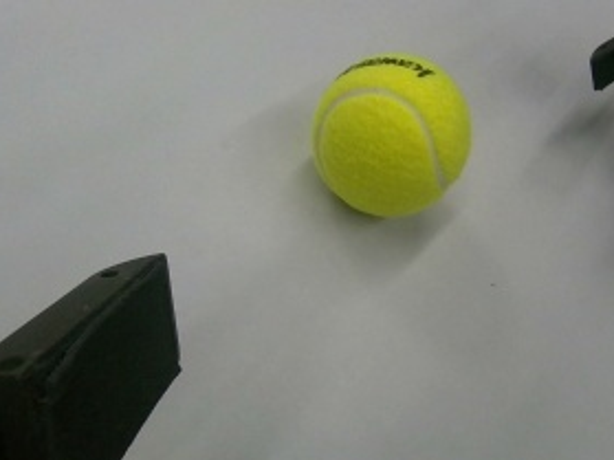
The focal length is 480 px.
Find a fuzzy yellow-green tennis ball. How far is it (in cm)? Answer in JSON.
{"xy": [392, 135], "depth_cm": 17.3}
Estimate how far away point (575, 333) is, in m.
0.229
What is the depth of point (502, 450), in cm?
18.9
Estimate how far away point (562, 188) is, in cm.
27.7
